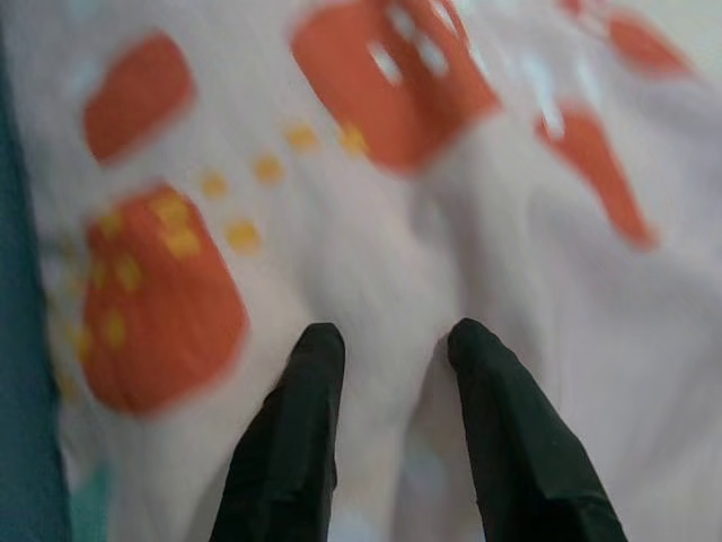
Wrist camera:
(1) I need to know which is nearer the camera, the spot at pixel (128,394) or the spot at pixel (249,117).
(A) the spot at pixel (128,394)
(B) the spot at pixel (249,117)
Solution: (A) the spot at pixel (128,394)
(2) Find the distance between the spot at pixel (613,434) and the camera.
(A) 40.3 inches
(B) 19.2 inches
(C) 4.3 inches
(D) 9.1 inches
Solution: (C) 4.3 inches
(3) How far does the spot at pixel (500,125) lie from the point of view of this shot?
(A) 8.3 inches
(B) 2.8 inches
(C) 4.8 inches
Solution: (C) 4.8 inches
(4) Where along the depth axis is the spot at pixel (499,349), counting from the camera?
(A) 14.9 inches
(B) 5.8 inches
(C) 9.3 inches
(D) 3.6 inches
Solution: (D) 3.6 inches
